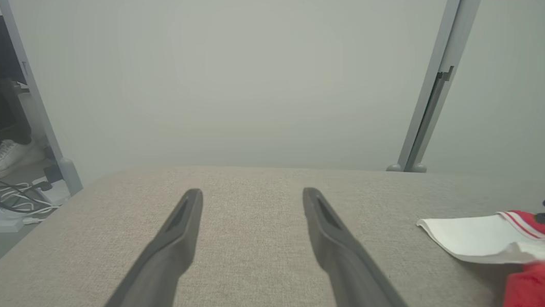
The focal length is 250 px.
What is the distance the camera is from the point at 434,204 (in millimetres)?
336

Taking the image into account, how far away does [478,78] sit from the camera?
0.647m

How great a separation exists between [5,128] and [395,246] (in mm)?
1579

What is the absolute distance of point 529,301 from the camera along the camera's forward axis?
0.540 ft

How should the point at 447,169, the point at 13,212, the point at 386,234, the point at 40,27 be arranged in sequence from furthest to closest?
1. the point at 13,212
2. the point at 447,169
3. the point at 40,27
4. the point at 386,234

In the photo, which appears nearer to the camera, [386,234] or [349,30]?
[386,234]

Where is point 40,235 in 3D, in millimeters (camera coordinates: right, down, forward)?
(-273, 95, 264)

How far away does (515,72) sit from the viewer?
0.638 meters

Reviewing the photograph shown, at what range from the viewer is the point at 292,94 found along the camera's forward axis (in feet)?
2.136

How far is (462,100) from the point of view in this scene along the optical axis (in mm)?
671

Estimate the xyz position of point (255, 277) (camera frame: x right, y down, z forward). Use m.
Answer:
(-0.016, 0.112, 0.216)

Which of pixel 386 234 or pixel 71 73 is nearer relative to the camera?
pixel 386 234

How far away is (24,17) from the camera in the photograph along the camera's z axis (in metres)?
0.542

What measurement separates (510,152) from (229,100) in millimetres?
797

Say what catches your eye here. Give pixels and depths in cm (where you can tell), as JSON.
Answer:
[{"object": "grey post", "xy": [435, 84], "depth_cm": 66.2}, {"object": "garment", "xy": [541, 300]}]

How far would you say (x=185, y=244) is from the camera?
0.237 feet

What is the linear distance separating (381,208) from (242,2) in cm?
50.7

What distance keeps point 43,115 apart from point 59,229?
55.0cm
